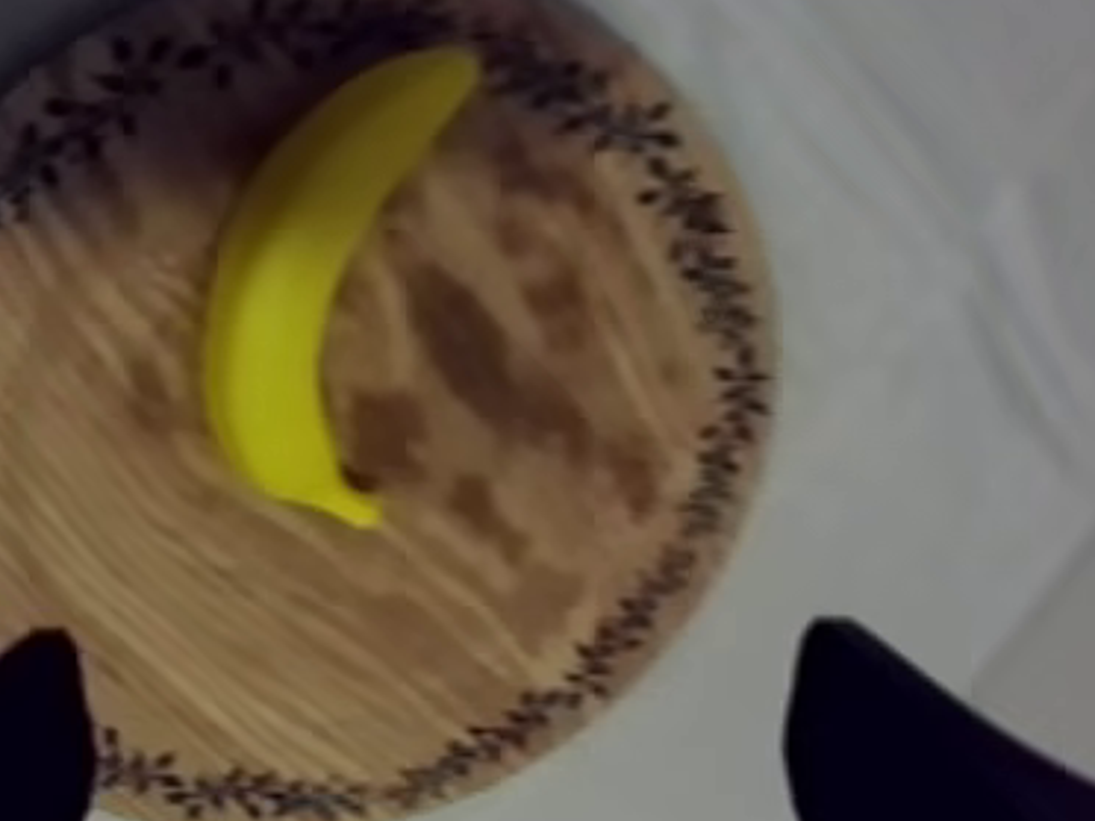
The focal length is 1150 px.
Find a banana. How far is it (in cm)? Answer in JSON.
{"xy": [307, 278], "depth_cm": 28.9}
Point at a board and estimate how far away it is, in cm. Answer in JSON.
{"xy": [569, 442], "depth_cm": 38.1}
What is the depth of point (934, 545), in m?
0.48
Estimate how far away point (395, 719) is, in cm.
39.7
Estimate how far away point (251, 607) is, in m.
0.36
